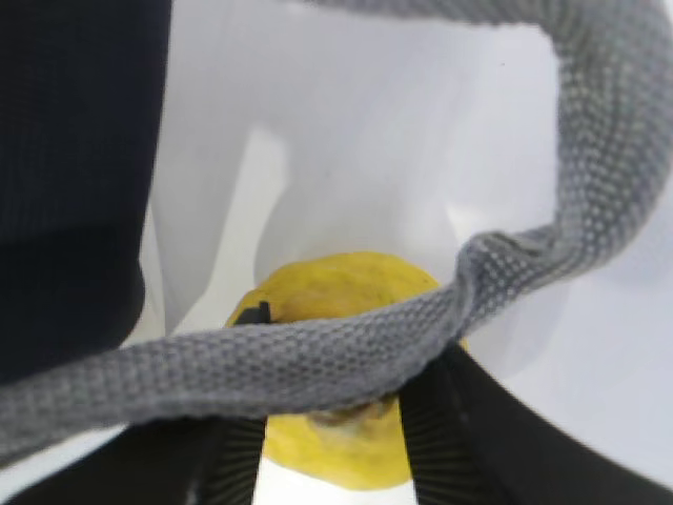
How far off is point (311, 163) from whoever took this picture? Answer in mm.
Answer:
Approximately 194 millimeters.
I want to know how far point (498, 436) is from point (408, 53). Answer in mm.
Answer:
Approximately 155 millimeters.
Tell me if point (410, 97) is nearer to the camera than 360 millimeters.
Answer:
Yep.
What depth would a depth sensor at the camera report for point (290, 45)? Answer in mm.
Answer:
Approximately 197 millimeters.
